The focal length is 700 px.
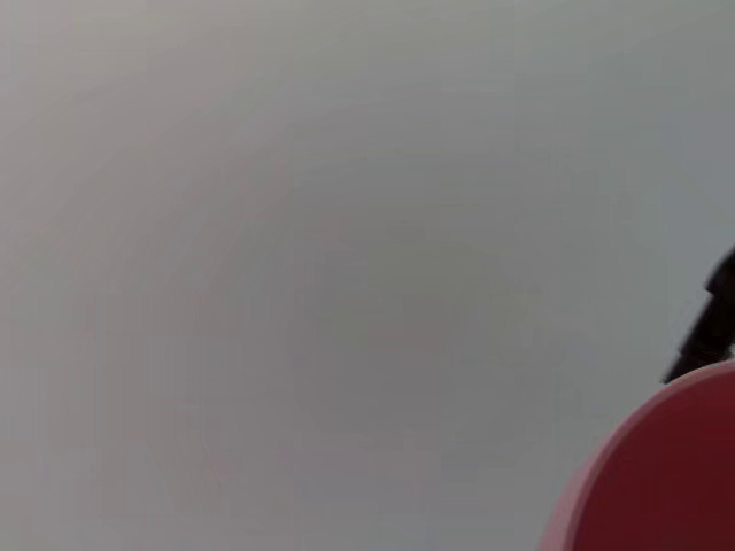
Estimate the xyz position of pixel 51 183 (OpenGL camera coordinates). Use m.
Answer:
(-0.228, 0.071, -0.521)

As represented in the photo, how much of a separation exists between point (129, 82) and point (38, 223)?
0.130m

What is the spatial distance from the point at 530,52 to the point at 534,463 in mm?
325

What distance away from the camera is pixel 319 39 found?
56.9cm

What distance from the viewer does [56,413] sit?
0.468 meters

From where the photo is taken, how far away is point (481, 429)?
477mm

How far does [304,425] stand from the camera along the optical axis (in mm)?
477

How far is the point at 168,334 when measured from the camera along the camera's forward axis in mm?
492

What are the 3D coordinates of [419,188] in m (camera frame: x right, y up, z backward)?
(0.046, 0.068, -0.532)

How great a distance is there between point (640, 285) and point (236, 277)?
295 millimetres

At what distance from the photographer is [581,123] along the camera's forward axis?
0.554m

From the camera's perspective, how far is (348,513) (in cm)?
45.3

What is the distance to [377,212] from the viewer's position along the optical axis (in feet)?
1.723

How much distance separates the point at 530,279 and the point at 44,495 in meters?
0.359
